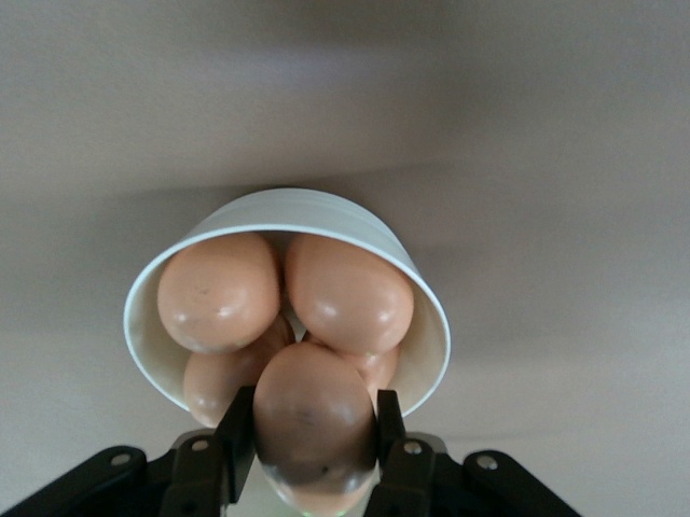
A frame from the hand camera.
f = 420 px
Q: the depth at the egg @ (314, 423)?
A: Roughly 126 millimeters.
Q: What's the distance from my viewpoint to pixel (163, 101)?
A: Approximately 142 millimeters.
Q: How much distance separates the camera from pixel (125, 66)?
A: Roughly 136 millimeters.
Q: Straight-line distance, the egg @ (314, 423) to pixel (163, 101)?
A: ~118 millimeters
Q: Report the depth value at pixel (289, 493).
A: 131 millimeters or so.
Q: Roughly how far is pixel (184, 285) from pixel (604, 96) in the actual scene?
A: Estimated: 153 millimeters.
Q: What's the camera's distance to pixel (184, 285)?
A: It's 131 millimeters away.
